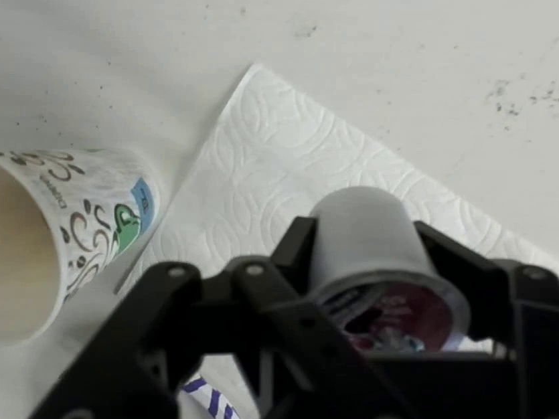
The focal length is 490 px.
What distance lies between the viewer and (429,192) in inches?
10.55

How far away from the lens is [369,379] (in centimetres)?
7.9

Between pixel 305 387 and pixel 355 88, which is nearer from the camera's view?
pixel 305 387

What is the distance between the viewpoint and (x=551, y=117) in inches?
9.72

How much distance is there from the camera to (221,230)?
30.2cm

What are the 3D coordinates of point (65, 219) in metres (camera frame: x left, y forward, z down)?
(0.089, 0.203, 0.004)

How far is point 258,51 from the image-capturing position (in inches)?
10.65

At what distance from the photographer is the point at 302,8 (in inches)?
10.23

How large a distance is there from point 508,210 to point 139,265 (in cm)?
22.3

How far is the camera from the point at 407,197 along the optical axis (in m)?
0.27

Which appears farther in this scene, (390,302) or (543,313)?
(390,302)

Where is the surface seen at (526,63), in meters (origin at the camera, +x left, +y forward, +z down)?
(-0.121, 0.244, -0.072)

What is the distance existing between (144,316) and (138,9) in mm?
230

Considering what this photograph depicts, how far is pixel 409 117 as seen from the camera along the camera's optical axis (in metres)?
0.26

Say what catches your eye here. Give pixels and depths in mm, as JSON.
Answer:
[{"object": "white paper towel sheet", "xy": [261, 156], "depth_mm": 284}, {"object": "patterned paper cup", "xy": [87, 217], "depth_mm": 219}, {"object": "small white coffee pod", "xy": [368, 230], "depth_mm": 143}]

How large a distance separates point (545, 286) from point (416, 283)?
0.096ft

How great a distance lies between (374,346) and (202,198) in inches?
7.20

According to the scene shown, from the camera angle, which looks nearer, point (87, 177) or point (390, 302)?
point (390, 302)
